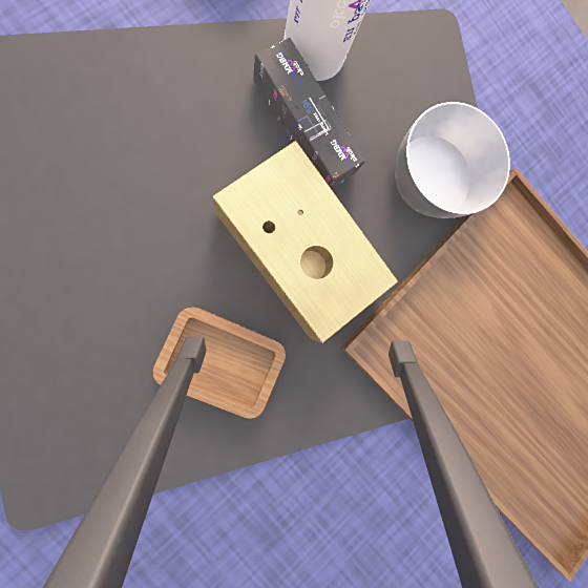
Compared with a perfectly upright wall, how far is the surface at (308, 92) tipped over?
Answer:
approx. 90°
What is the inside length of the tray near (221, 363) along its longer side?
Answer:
approx. 7 centimetres
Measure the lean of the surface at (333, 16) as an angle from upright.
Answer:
approx. 0°
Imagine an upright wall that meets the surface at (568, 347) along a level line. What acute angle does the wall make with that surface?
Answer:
approx. 90°
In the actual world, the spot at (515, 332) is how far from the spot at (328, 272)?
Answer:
approx. 18 centimetres
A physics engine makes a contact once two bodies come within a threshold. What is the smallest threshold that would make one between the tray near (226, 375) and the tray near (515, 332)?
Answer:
approx. 5 centimetres
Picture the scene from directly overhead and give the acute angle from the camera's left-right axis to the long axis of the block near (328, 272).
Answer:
approx. 53°
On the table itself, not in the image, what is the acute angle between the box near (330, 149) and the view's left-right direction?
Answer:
approx. 57°
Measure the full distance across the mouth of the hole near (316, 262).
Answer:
approx. 2 centimetres
